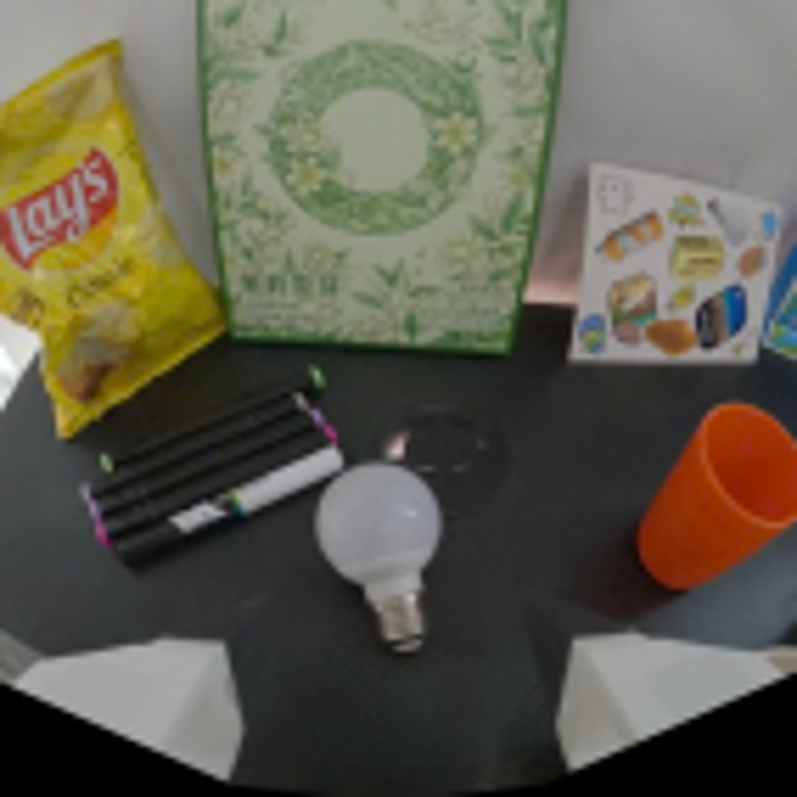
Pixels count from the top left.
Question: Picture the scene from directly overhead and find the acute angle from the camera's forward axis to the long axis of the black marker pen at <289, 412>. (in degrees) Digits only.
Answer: 55

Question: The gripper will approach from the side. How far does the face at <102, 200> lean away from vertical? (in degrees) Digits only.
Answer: 34

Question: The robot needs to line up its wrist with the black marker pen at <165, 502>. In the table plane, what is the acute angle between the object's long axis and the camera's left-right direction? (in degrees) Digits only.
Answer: 32

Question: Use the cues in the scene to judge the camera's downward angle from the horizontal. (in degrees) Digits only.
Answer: 49

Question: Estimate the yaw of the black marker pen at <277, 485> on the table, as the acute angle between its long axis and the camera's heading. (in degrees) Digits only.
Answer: 54

